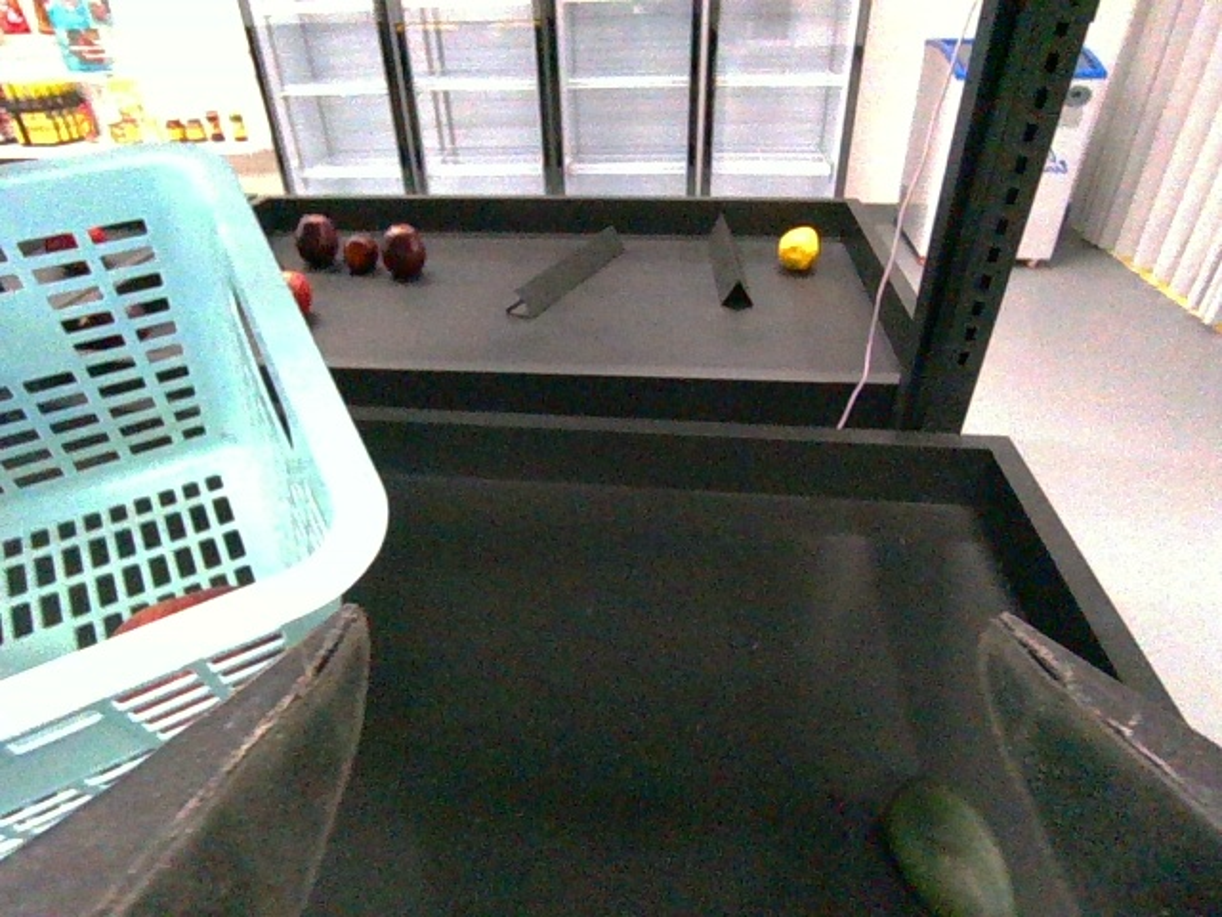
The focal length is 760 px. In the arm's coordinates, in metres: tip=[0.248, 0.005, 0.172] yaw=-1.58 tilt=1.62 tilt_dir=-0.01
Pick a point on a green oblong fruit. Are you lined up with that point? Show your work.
Green oblong fruit: at (944, 849)
Spot straight below the gripper: below the picture
Error right in the picture ≈ 0.173 m
Error up in the picture ≈ 0.206 m
Picture right, in the arm's axes = (cos(yaw), sin(yaw)) = (cos(-1.58), sin(-1.58)) = (-0.009, -1.000)
Picture up, in the arm's axes = (-sin(yaw), cos(yaw)) = (1.000, -0.009)
Move = error right * picture right + error up * picture up = 0.173 * (-0.009, -1.000) + 0.206 * (1.000, -0.009) = (0.204, -0.175) m
New position = tip + move = (0.248, 0.005) + (0.204, -0.175) = (0.452, -0.170) m
Length of the move = sqrt(0.204^2 + (-0.175)^2) = 0.269 m
Lined up (within 0.02 m)? 0.269 >= 0.02, so no
